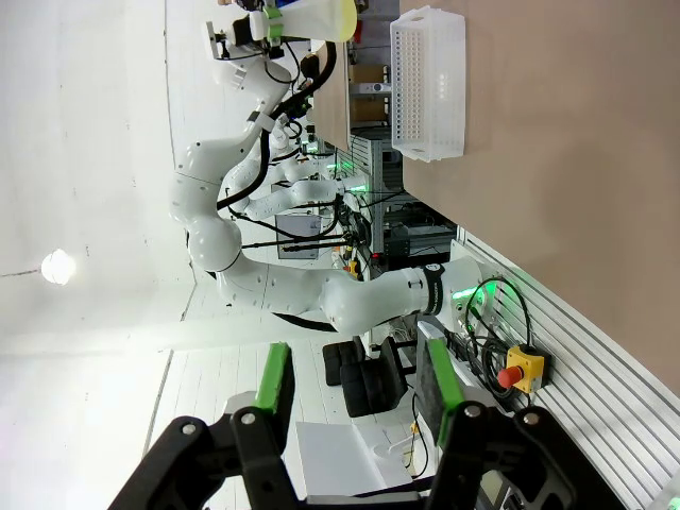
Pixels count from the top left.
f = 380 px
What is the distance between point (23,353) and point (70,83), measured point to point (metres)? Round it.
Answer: 3.0
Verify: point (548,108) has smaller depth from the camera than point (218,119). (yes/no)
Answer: yes
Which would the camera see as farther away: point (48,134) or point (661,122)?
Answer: point (48,134)
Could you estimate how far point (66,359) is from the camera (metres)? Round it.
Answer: 3.2
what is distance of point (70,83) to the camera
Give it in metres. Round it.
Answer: 3.1
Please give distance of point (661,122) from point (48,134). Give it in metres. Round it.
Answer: 4.9
